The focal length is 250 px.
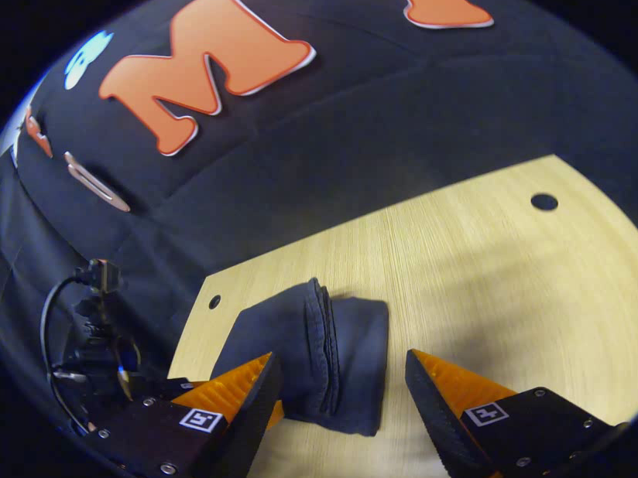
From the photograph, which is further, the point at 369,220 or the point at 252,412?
the point at 369,220

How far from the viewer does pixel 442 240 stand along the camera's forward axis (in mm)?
397

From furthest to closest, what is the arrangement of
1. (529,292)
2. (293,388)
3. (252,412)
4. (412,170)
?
(412,170), (293,388), (529,292), (252,412)

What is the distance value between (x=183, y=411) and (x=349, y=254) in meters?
0.457

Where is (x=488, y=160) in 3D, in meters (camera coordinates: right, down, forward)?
(0.352, -0.196, 0.410)

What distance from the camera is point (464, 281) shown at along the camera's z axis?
0.318 meters

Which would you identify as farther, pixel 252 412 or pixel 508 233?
pixel 508 233

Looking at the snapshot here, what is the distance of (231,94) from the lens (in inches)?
12.82

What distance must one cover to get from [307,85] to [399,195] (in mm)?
325

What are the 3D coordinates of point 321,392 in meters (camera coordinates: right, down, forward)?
(0.000, 0.239, 0.281)

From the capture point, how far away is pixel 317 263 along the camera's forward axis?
1.754 feet

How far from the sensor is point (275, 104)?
351 millimetres

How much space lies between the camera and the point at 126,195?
52.4 cm

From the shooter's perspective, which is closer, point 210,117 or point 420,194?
point 210,117

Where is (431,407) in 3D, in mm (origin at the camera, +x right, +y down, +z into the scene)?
(50, 87, 80)

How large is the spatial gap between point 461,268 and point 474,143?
0.282m

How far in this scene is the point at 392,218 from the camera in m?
0.516

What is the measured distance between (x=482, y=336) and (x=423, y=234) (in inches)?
9.54

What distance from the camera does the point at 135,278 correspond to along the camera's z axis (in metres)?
0.789

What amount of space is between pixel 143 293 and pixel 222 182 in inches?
28.94

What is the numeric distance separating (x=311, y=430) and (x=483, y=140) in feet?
2.063

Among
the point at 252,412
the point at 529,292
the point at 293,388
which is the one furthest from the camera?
the point at 293,388

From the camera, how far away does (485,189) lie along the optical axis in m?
0.419
